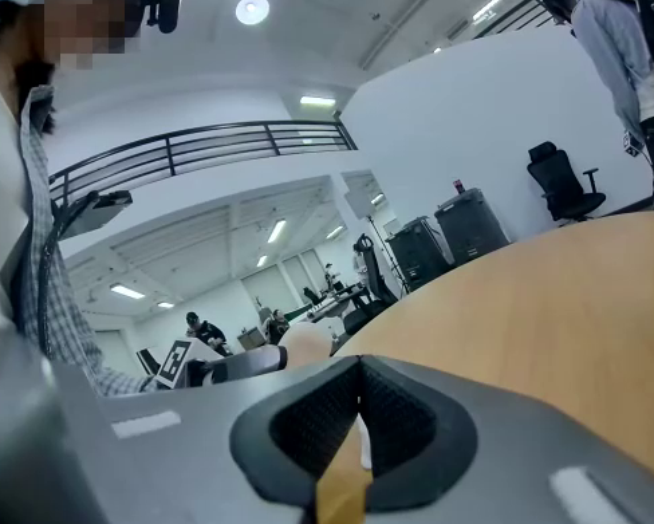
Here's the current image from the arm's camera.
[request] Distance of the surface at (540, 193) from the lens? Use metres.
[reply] About 1.35 m
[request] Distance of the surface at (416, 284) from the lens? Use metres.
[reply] About 2.42 m
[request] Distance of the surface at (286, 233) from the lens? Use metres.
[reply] About 4.62 m
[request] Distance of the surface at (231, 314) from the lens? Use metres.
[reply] About 5.27 m
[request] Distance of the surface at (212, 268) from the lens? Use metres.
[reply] About 4.40 m
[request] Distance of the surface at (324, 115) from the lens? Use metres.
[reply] About 3.73 m
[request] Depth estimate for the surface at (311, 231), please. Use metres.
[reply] About 4.87 m
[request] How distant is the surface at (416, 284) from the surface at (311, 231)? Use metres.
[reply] About 3.05 m
